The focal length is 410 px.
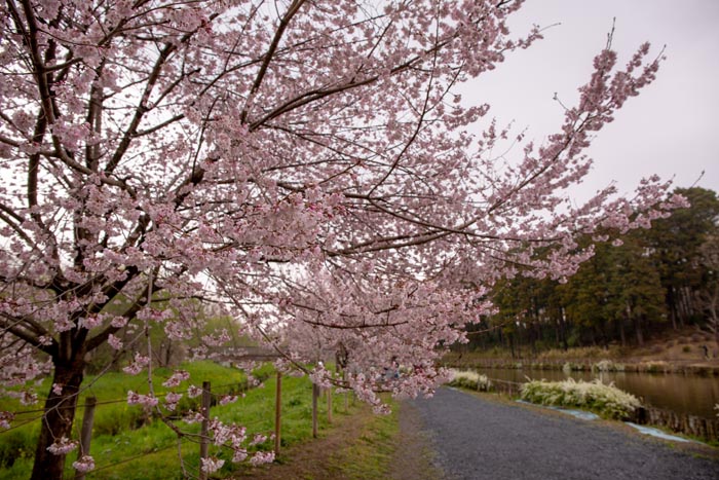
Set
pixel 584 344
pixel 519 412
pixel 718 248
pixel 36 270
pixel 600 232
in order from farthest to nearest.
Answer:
pixel 584 344
pixel 718 248
pixel 519 412
pixel 600 232
pixel 36 270

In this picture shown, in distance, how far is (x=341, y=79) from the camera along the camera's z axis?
4512mm

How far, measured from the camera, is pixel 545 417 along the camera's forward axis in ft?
44.5

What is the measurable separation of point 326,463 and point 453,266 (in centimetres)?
452

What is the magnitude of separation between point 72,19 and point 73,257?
2846 millimetres

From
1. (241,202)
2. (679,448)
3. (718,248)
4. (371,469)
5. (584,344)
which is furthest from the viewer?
(584,344)

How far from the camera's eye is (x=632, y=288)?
128 feet

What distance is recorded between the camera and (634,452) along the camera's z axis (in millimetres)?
8898

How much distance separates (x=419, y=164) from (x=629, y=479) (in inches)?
266

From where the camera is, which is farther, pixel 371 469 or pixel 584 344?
pixel 584 344

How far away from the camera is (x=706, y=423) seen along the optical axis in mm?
10945

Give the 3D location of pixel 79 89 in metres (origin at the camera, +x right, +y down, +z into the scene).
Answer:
(-1.94, -1.04, 2.81)

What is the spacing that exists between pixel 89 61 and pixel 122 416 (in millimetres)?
12239

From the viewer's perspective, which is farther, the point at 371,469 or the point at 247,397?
the point at 247,397

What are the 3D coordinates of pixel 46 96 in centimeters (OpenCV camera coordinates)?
(-219, -101, 284)

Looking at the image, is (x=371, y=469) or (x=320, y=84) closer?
(x=320, y=84)

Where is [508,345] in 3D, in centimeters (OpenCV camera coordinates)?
(2067, 1463, 5609)

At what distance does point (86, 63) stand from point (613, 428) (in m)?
14.5

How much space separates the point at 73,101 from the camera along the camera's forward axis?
2.80 metres

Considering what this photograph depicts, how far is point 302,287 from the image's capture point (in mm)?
4508

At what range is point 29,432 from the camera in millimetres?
8531

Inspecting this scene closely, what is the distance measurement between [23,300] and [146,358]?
1250mm

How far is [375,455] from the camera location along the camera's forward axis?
8.45 metres
